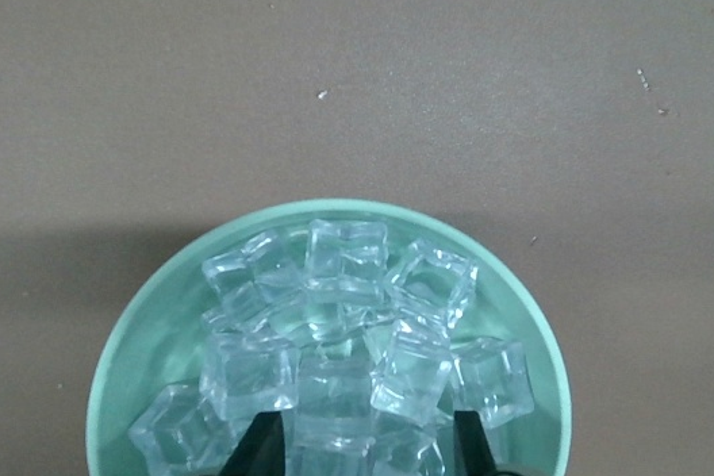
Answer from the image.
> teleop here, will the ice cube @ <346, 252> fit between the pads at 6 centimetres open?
yes
